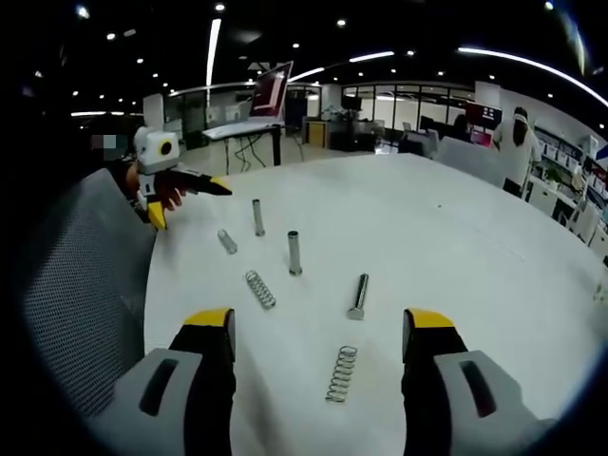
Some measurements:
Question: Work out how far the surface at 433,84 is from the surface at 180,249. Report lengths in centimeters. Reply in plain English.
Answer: The actual distance between the surface at 433,84 and the surface at 180,249 is close to 586.1 cm.

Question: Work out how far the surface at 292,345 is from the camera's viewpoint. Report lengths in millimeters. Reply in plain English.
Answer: Seen from the camera, the surface at 292,345 lies at a depth of 163 mm.

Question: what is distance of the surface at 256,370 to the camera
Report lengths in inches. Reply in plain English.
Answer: The surface at 256,370 sits 5.4 in from the camera.

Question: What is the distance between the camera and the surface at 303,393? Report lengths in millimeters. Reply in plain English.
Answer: The distance between the lens and the surface at 303,393 is 120 mm.

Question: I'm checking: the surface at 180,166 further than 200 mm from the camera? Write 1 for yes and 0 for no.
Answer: 1

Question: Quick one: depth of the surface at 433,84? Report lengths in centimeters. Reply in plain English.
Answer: The z-distance from the camera to the surface at 433,84 is 347.2 cm.

